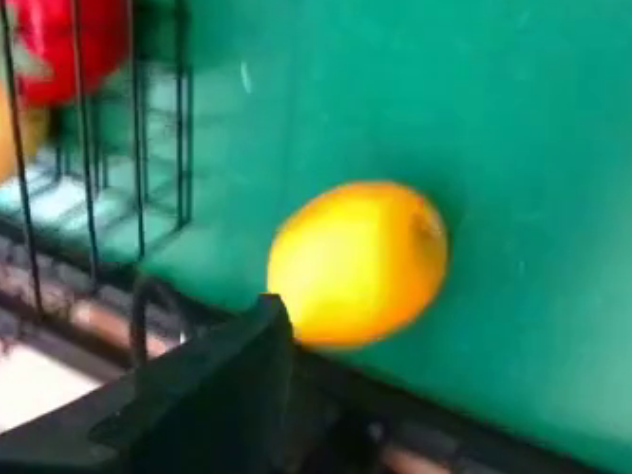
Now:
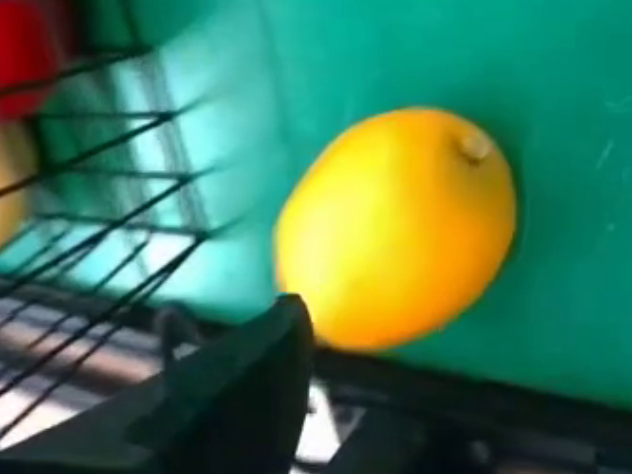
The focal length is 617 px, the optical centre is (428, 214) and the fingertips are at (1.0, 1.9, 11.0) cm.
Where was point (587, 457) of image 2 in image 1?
[451, 447]
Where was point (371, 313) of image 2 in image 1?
[331, 325]
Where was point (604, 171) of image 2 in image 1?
[508, 256]
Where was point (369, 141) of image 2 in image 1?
[358, 204]
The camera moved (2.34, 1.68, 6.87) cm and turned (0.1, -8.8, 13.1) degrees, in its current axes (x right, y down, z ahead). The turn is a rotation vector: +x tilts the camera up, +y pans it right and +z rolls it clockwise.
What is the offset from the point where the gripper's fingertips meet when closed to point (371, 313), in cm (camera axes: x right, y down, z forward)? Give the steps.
Match in image 1: (331, 325)
Lens distortion: small
With the camera's turn undone = (331, 325) rotated by (-0.1, 8.8, -13.1) degrees = (453, 333)
Disparity in x = 453 − 371 = 82 px
Pixels from centre = 453 − 428 = 25 px
Depth = (focal length × move right − pixels from centre × move ahead) ÷ disparity = (617 × 2.34 − 25 × 6.87) ÷ 82 = (1443.78 − 171.75) ÷ 82 = 1272.03 ÷ 82 = 15.5 cm
Right of the camera = (x − centre x) × depth ÷ focal length = (371 − 428) × 15.5 ÷ 617 = -1.4 cm
Down from the camera = (y − centre y) × depth ÷ focal length = (313 − 214) × 15.5 ÷ 617 = 2.5 cm
From the fingertips = (right, down, depth) − fingertips = (-1.4, 2.5, 15.5) − (1.0, 1.9, 11.0) = (-2.4, 0.6, 4.5) cm
Between the fingers? no
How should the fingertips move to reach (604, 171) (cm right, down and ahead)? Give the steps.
Match in image 1: (508, 256)
Lens distortion: small
With the camera's turn undone = (508, 256) rotated by (-0.1, 8.8, -13.1) degrees = (614, 228)
Disparity in y = 228 − 171 = 57 px
Pixels from centre = 228 − 214 = 14 px
Depth = (focal length × move down − pixels from centre × move ahead) ÷ disparity = (617 × 1.68 − 14 × 6.87) ÷ 57 = (1036.56 − 96.18) ÷ 57 = 940.38 ÷ 57 = 16.5 cm
Right of the camera = (x − centre x) × depth ÷ focal length = (604 − 428) × 16.5 ÷ 617 = 4.7 cm
Down from the camera = (y − centre y) × depth ÷ focal length = (171 − 214) × 16.5 ÷ 617 = -1.1 cm
From the fingertips = (right, down, depth) − fingertips = (4.7, -1.1, 16.5) − (1.0, 1.9, 11.0) = (3.7, -3.0, 5.5) cm
Between the fingers? no
